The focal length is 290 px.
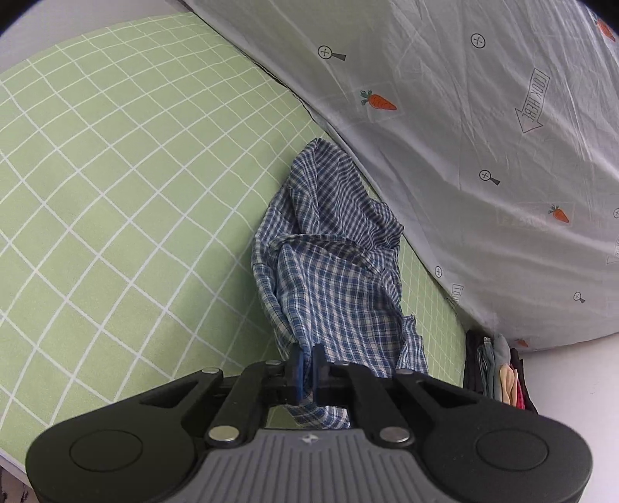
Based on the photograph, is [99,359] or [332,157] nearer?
[99,359]

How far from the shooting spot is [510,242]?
22.55 inches

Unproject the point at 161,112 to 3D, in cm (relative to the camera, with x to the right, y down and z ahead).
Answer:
(-17.1, -19.2, 26.2)

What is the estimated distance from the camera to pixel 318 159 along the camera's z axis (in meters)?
0.390

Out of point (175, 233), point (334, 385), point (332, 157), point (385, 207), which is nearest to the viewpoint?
point (334, 385)

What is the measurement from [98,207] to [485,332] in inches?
37.98

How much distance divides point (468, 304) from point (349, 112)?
592mm

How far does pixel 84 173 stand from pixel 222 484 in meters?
0.272

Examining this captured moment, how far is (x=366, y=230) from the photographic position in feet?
1.469

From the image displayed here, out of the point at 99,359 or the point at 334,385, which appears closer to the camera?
the point at 334,385

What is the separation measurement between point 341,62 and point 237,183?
12.51 inches

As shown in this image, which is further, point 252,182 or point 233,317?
point 252,182

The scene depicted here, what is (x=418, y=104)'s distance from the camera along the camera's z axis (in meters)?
0.432

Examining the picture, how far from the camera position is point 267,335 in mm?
289

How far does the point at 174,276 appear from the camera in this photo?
0.235 metres

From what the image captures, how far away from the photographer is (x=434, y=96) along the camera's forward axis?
409 millimetres

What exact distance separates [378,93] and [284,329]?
0.474m

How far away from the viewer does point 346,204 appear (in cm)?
41.7

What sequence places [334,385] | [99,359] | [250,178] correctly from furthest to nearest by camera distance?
[250,178]
[99,359]
[334,385]

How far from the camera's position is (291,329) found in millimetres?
184

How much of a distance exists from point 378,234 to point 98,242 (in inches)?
15.90

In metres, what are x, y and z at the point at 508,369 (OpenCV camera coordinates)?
(0.561, 0.255, 0.642)

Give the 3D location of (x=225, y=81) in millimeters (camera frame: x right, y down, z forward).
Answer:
(-127, -300, 351)
